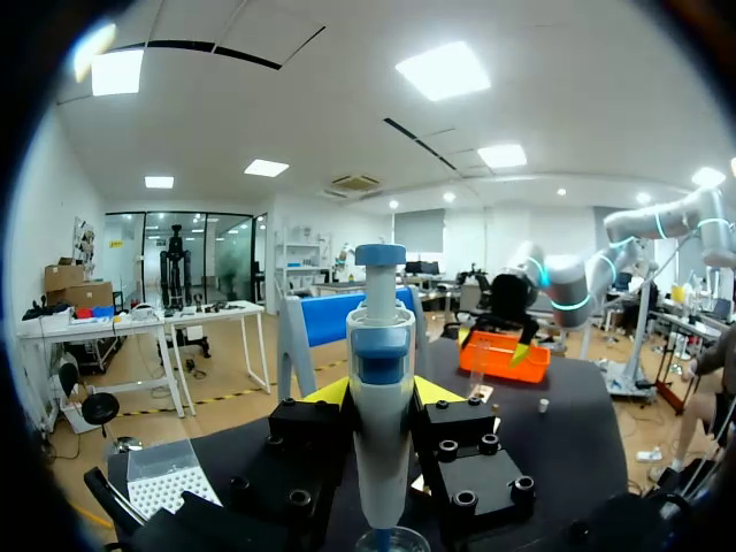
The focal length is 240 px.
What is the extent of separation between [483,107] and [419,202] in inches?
145.17

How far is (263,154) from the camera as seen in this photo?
282.2 centimetres

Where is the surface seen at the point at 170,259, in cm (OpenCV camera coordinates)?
(-243.4, -33.0, 206.1)

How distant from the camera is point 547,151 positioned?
2252 millimetres

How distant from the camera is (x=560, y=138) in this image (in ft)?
6.092

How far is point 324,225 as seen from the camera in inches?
213.88

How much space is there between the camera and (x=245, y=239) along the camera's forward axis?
5387mm

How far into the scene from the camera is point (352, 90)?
5.421 feet

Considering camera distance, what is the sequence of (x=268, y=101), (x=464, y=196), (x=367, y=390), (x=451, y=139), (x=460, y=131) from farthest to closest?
(x=464, y=196) > (x=451, y=139) > (x=460, y=131) > (x=268, y=101) > (x=367, y=390)

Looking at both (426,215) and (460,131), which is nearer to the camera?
(460,131)

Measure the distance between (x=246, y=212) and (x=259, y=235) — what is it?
0.696m

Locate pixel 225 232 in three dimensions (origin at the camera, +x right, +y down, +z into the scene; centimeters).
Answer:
(-370.7, -132.2, 495.7)

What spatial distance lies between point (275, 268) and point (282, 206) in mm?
1332

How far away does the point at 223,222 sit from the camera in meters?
4.860

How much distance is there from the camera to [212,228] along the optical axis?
15.227 feet

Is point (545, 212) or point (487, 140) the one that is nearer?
point (487, 140)

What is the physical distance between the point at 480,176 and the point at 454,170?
48.0 centimetres

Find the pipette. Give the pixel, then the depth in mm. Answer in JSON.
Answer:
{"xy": [380, 384], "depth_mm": 84}
